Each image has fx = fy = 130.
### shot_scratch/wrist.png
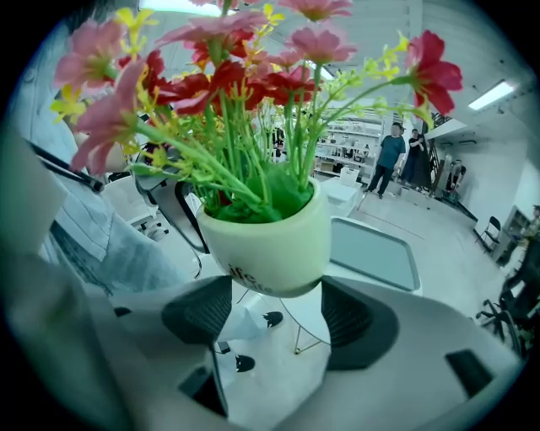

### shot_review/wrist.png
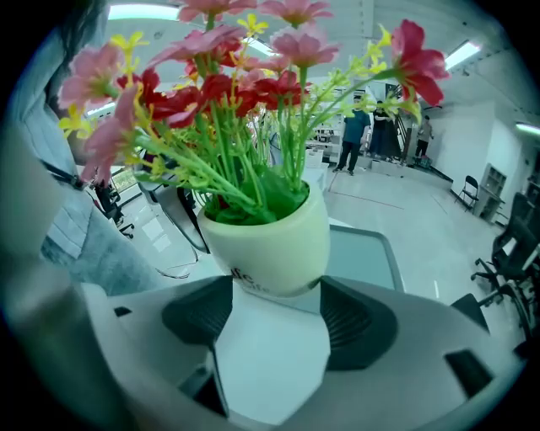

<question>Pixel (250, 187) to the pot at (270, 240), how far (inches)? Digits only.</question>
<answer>1.3</answer>
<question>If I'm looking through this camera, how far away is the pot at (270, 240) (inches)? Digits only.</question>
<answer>2.5</answer>
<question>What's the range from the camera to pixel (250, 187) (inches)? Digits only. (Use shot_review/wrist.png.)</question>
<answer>2.9</answer>
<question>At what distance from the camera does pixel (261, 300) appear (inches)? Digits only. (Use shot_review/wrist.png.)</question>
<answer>8.9</answer>
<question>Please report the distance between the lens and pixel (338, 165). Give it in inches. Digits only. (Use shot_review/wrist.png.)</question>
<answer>112.3</answer>
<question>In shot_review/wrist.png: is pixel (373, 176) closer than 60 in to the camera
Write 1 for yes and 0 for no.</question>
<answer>0</answer>
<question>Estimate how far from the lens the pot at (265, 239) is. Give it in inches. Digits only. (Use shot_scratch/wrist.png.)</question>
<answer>2.5</answer>
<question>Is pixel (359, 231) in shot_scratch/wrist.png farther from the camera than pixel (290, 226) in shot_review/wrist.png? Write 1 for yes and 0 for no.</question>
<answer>1</answer>
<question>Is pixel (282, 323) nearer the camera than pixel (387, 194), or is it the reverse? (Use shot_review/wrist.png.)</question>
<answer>pixel (282, 323)</answer>
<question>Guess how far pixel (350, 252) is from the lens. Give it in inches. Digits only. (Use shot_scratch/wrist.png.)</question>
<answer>14.6</answer>
